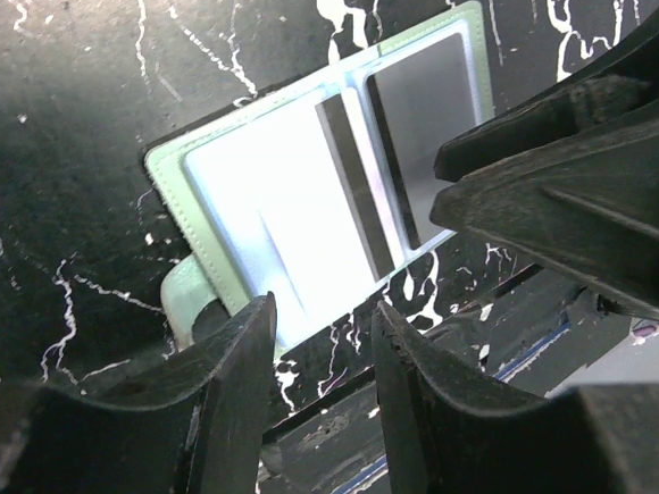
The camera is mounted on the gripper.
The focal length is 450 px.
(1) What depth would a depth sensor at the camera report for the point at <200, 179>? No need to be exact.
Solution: 0.16 m
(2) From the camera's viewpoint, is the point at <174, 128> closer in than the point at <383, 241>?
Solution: yes
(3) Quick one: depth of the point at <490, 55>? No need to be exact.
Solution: 0.22 m
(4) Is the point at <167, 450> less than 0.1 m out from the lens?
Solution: yes
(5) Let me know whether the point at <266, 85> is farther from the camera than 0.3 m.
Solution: no
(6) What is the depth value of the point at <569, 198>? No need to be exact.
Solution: 0.13 m
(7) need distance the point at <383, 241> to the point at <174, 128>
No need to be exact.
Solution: 0.10 m
